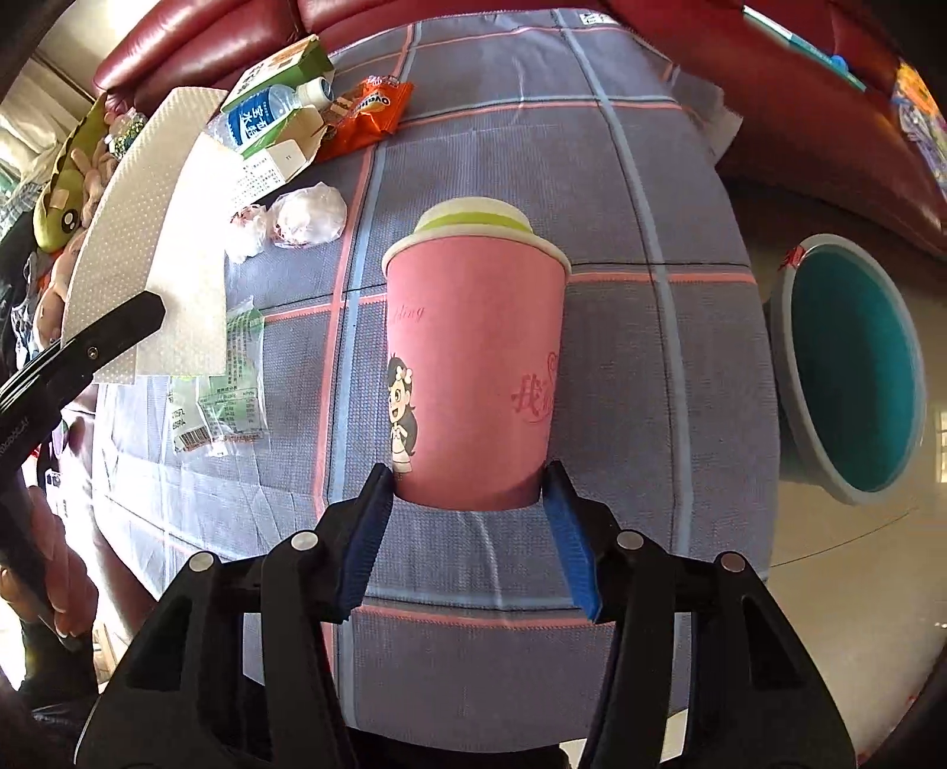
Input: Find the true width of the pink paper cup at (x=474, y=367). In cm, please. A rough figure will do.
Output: 6 centimetres
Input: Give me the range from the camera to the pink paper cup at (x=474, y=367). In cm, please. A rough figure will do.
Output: 10 centimetres
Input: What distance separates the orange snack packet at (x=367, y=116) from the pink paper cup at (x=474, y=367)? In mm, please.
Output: 217 millimetres
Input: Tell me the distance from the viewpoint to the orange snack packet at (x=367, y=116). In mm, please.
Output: 198 millimetres
